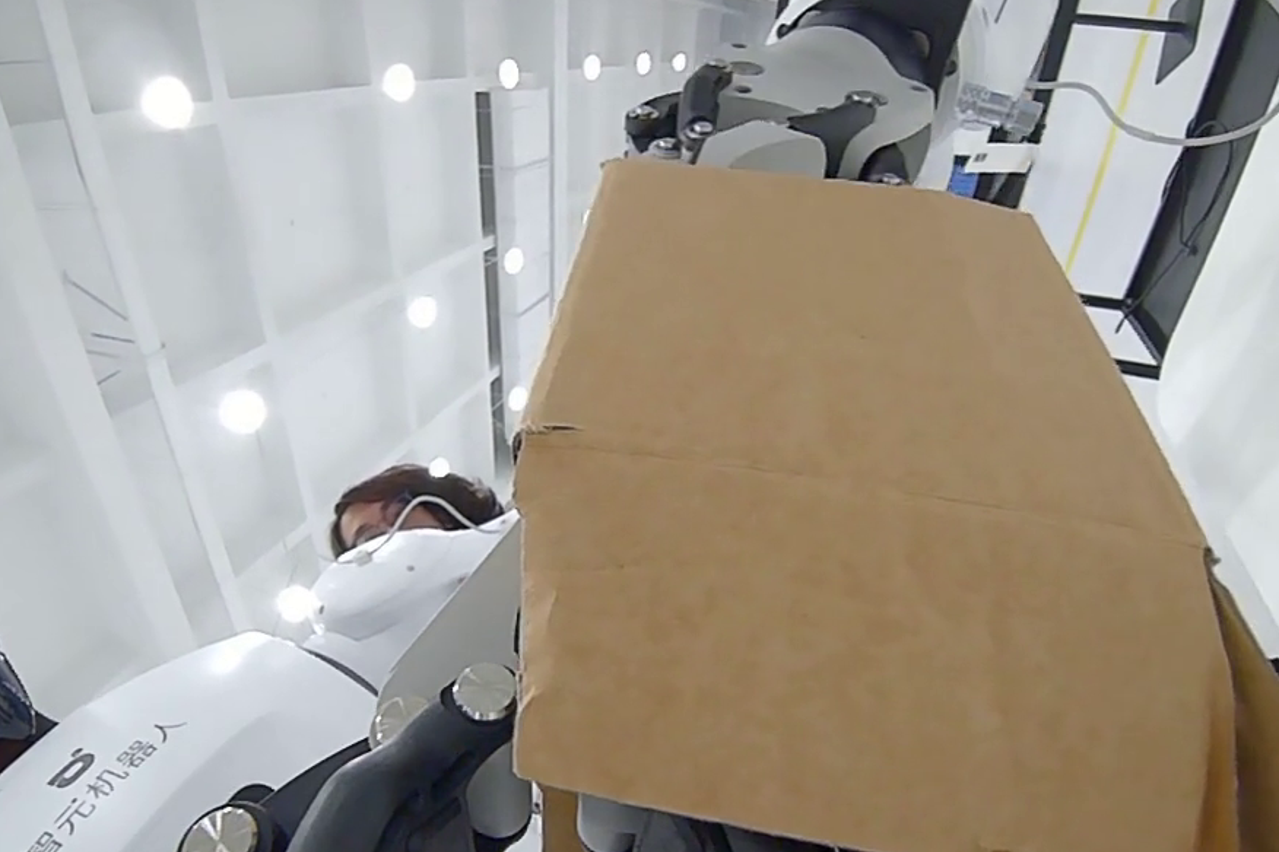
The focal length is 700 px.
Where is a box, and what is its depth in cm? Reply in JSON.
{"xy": [780, 382], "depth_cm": 8.3}
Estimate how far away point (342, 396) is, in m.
4.743
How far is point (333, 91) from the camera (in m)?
4.088
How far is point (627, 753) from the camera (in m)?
0.065
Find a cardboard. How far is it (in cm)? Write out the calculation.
Location: (865, 555)
Edges: (518, 463), (1204, 573)
Size in pixels = √((1204 - 518)² + (573 - 463)²) = 695 px
True size ≈ 7.3 cm
Depth = focal length × true size / size in pixels = 700 × 7.3 / 695 = 7.4 cm
